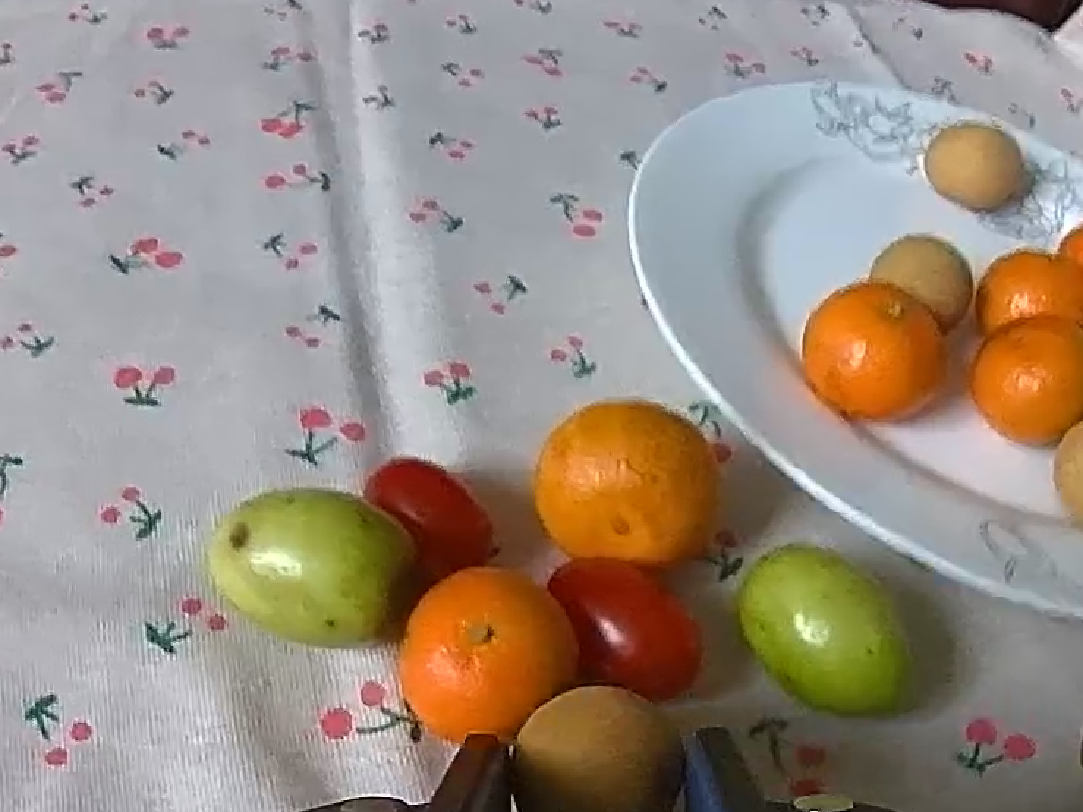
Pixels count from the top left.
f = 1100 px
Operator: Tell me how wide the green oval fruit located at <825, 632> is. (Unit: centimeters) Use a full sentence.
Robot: The green oval fruit located at <825, 632> is roughly 3 centimeters across.
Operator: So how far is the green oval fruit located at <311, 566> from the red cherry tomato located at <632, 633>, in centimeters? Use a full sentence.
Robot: The 3D distance between the green oval fruit located at <311, 566> and the red cherry tomato located at <632, 633> comes to 6 centimeters.
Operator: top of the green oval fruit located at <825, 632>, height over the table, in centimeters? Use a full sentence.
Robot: The top of the green oval fruit located at <825, 632> is 2 centimeters above the table.
